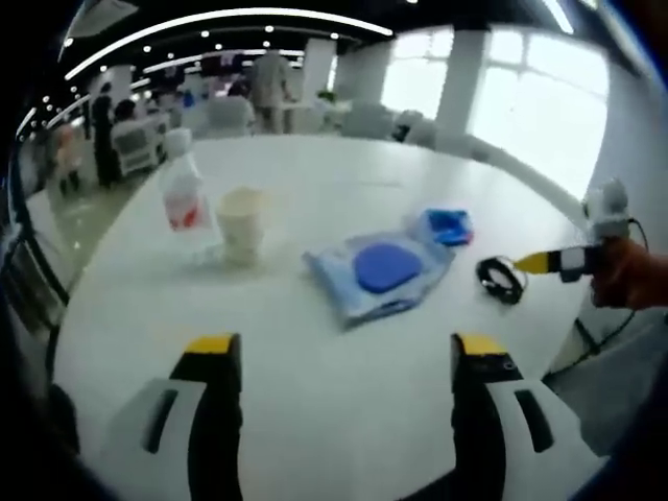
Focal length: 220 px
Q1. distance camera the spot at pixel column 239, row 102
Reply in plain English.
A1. Close to 167.6 cm.

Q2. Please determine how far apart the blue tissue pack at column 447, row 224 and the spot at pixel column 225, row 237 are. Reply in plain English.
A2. I'd say 37.8 cm.

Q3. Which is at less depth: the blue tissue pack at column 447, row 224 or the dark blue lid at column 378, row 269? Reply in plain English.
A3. The dark blue lid.

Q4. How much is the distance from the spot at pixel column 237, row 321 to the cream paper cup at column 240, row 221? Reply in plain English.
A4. My estimate is 11.3 cm.

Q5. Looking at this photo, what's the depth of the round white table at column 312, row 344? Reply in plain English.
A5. Roughly 20.6 cm from the viewpoint.

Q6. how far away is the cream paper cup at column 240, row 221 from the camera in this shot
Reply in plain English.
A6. Roughly 23.7 cm from the viewpoint.

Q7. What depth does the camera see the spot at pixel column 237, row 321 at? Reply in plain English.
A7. The depth is 20.8 cm.

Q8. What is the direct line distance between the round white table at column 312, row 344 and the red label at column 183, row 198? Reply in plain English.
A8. Straight line: 21.1 cm.

